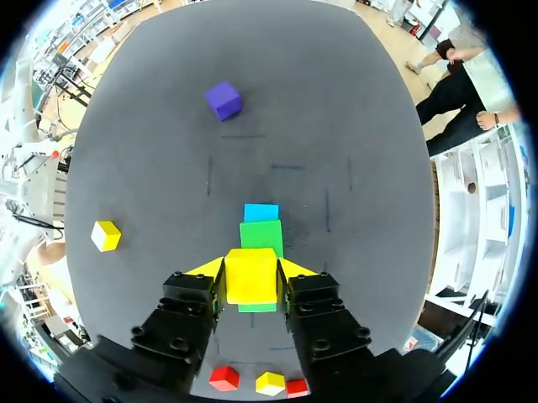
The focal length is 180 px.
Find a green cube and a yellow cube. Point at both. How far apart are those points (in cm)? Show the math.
Green cube: at (262, 234), depth ≈ 12.7 cm
Yellow cube: at (107, 238), depth ≈ 15.7 cm
Difference across the image ≈ 19.3 cm
Depth difference = 15.7 - 12.7 = 3.0 cm
Straight-line distance = √(difference across the image² + depth difference²) = √(19.3² + 3.0²) = 19.5 cm
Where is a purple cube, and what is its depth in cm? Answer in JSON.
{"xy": [223, 98], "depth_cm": 17.2}
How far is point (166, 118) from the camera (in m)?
0.203
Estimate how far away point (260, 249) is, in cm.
11.8
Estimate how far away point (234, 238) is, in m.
0.184
